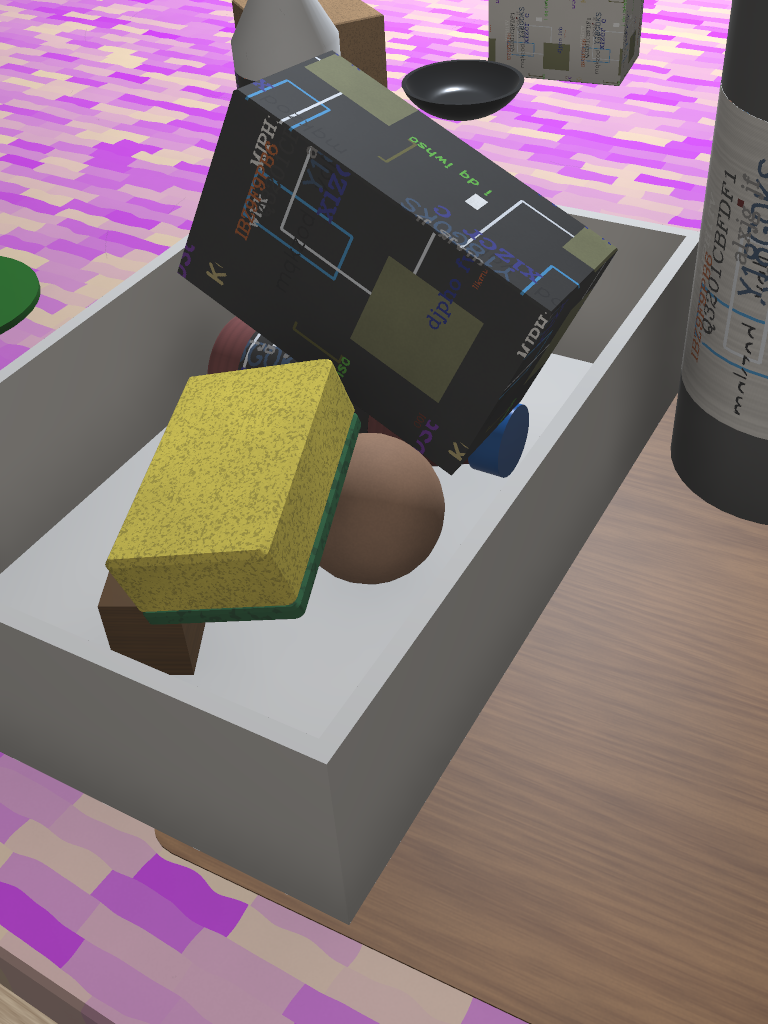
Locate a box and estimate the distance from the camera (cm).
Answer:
[387, 253], 37.4 cm

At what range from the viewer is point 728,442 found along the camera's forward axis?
0.434 m

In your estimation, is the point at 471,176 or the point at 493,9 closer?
the point at 471,176

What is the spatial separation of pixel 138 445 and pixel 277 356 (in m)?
0.076

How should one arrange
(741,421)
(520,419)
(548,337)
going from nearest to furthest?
(548,337)
(741,421)
(520,419)

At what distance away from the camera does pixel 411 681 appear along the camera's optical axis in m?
0.316

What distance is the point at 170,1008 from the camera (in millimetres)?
313

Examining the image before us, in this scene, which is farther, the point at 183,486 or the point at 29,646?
the point at 183,486

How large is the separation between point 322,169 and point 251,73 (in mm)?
272

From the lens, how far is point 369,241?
1.229ft

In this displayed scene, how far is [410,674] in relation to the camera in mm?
313

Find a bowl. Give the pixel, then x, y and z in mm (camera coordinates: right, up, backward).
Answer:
(462, 88), at (54, 294, -795)

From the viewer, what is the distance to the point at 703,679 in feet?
1.278

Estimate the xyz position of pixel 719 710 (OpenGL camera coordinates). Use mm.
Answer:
(111, -66, -379)

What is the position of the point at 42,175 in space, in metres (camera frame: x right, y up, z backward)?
(-0.219, 0.216, -0.735)

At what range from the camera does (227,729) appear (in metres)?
0.294

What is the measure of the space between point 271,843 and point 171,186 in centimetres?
50.0

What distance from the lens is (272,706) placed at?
38.7cm

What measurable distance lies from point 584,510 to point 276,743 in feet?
0.609
